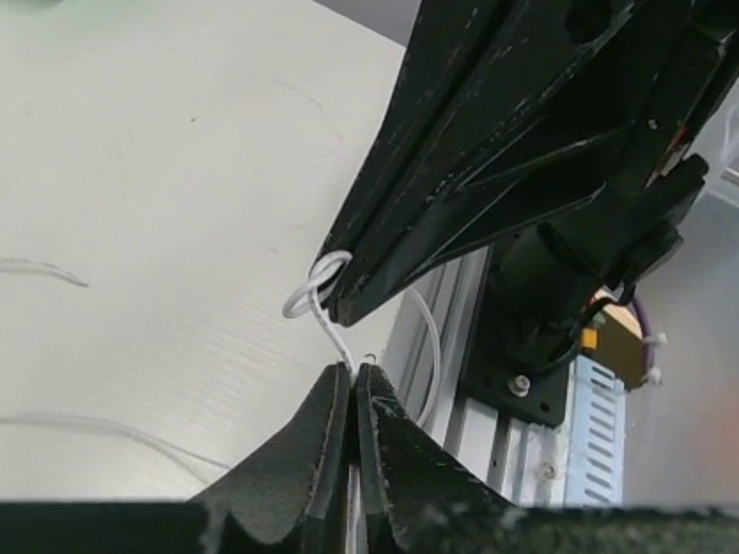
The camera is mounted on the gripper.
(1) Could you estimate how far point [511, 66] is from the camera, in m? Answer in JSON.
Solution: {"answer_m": 0.140}
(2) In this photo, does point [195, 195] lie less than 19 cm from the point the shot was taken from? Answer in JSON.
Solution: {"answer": false}
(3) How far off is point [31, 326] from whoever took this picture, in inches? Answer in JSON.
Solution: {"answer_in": 13.7}
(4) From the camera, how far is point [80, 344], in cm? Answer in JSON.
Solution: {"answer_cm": 35.3}
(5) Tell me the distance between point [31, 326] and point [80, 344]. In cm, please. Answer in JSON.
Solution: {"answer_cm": 2.6}
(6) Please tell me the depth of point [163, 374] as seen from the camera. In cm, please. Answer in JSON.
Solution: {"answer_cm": 36.0}
